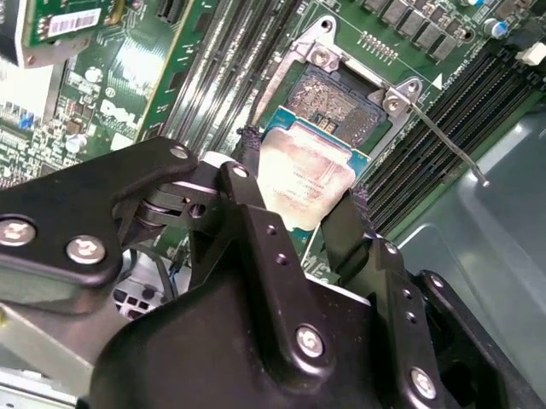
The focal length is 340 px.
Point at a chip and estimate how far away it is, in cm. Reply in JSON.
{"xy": [311, 162], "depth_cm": 14.0}
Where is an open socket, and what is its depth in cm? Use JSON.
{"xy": [334, 99], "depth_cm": 17.9}
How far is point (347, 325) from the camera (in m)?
0.081
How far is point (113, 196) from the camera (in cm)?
7.6
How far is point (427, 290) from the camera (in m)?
0.109
